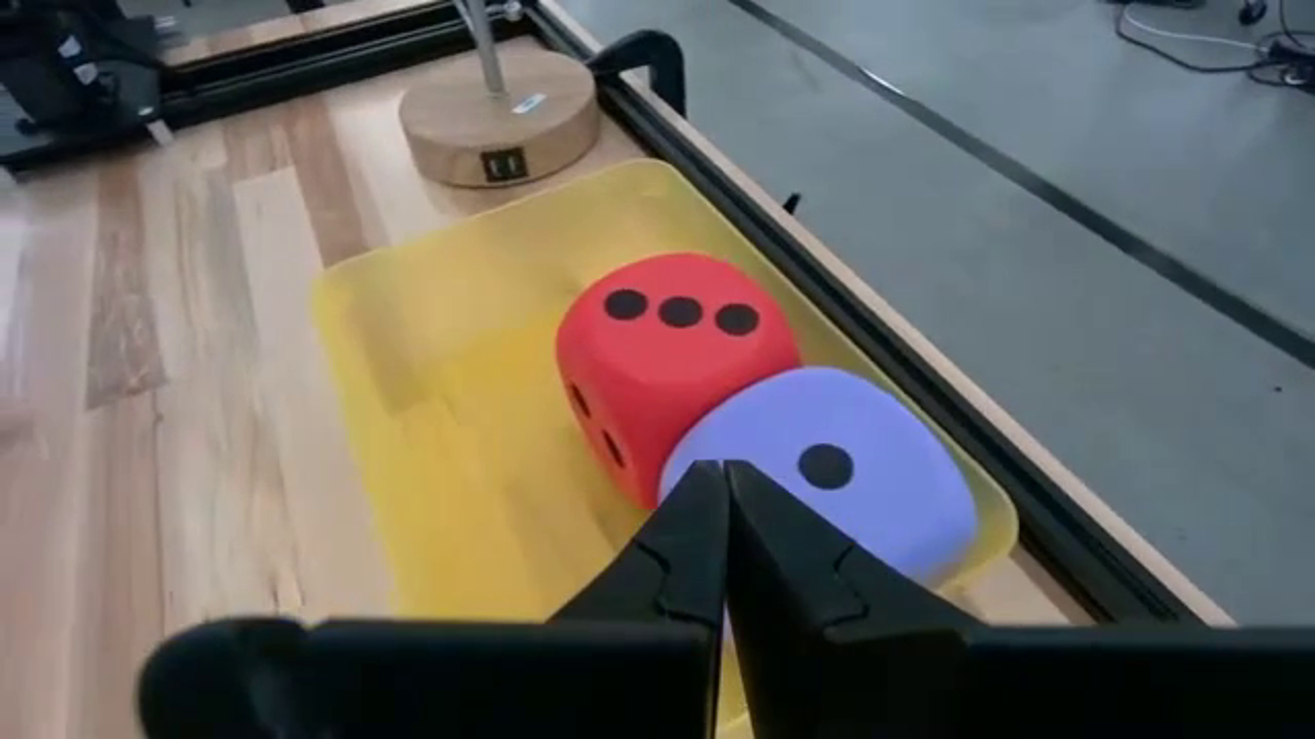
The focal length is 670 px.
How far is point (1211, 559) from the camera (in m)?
1.127
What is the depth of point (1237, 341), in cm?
143.2
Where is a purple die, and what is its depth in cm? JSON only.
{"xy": [814, 423], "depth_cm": 22.2}
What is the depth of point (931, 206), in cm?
176.5
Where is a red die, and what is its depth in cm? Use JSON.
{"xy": [672, 335], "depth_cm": 24.8}
